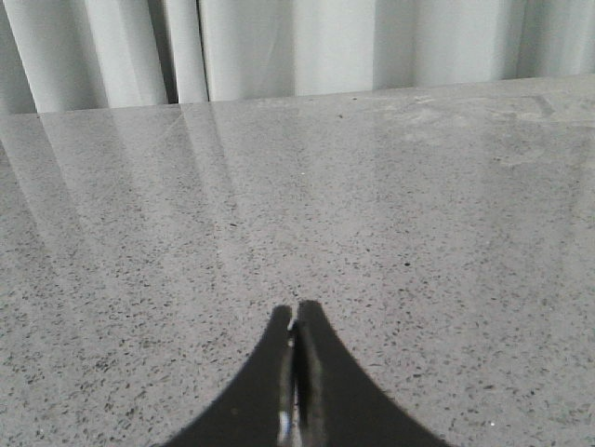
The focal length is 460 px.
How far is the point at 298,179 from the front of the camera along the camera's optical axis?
1.276 ft

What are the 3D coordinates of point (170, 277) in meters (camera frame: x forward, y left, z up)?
(0.275, 0.074, -0.039)

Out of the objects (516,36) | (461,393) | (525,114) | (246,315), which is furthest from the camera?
(516,36)

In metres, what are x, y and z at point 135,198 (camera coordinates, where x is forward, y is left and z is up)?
(0.381, 0.132, 0.012)

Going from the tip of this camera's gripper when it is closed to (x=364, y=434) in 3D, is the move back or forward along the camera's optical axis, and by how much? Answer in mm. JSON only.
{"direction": "back", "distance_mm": 54}

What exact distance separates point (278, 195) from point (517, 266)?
7.07 inches

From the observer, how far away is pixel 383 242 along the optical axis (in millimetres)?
289

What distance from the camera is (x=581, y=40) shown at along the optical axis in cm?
59.6

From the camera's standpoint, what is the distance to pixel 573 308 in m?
0.224

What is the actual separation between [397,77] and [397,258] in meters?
0.427

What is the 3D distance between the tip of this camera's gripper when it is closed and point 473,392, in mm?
106

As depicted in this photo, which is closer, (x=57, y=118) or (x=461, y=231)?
(x=461, y=231)

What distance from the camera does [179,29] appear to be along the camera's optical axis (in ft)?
1.980

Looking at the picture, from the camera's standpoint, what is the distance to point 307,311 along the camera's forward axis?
0.108 m

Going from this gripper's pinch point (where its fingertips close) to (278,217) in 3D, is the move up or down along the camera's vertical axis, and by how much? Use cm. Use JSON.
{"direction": "up", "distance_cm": 2.9}

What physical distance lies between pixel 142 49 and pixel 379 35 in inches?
12.44

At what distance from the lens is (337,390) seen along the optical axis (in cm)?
7.5

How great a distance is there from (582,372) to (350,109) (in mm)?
417

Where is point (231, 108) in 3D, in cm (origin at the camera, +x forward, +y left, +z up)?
(60.5, 8.2, 13.7)

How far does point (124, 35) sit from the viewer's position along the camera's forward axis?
2.001ft

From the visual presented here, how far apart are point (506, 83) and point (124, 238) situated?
519 millimetres

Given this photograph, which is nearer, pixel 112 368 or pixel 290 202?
pixel 112 368

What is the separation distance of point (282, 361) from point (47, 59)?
69.5 cm

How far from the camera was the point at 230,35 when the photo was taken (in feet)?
2.000

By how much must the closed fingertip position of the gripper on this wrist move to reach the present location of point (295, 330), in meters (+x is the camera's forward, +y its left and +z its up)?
(-0.020, 0.003, 0.007)

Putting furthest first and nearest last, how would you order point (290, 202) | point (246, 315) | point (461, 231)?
point (290, 202)
point (461, 231)
point (246, 315)

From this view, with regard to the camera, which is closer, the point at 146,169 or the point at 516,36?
the point at 146,169
